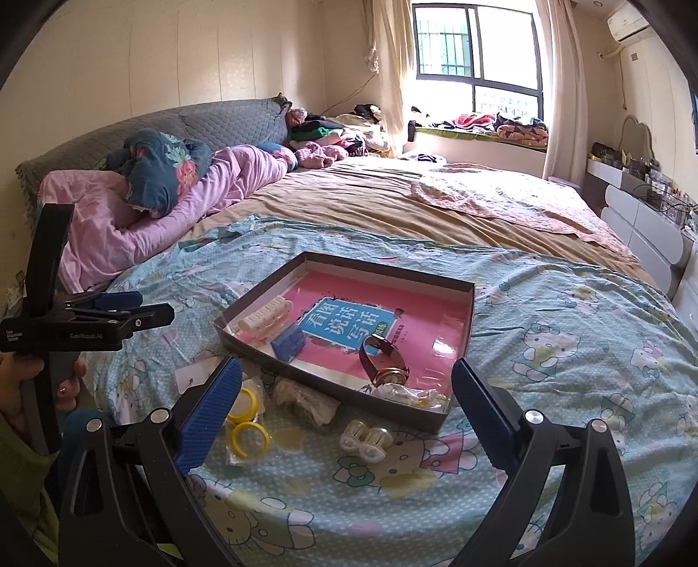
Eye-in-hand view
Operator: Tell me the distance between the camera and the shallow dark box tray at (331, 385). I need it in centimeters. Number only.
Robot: 24.7
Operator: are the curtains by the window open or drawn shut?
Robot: The curtains are open, pulled to the sides of the window.
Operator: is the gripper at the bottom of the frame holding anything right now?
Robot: No, its jaws are open with nothing between them.
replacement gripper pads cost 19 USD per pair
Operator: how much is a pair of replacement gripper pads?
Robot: A pair costs 19 USD.
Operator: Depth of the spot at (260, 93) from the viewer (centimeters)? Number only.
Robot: 184.1
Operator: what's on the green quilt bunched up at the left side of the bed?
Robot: The bunched quilt on the left is pink-purple, not green, and there's a dark blue-green floral pillow or bundle on it.
